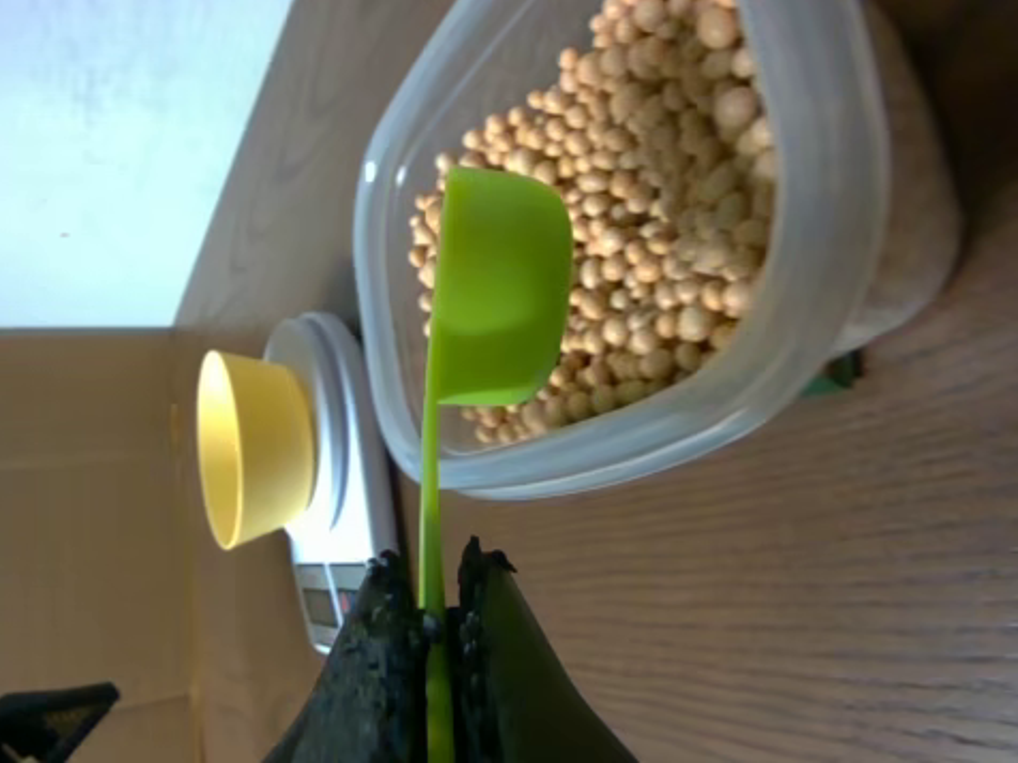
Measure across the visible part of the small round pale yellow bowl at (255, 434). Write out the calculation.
Real span: about 10.1 cm
Edge pixels: (255, 360), (255, 537)
Span in the image = 537 - 360 = 177 px
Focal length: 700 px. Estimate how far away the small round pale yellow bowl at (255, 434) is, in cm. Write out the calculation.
Distance = focal length * real span / span in the image = 700 * 10.1 / 177 = 39.9 cm
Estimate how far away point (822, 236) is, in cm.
9.4
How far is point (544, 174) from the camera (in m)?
0.190
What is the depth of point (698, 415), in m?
0.116
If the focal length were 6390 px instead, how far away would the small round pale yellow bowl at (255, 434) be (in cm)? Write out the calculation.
Distance = focal length * real span / span in the image = 6390 * 10.1 / 177 = 364.6 cm
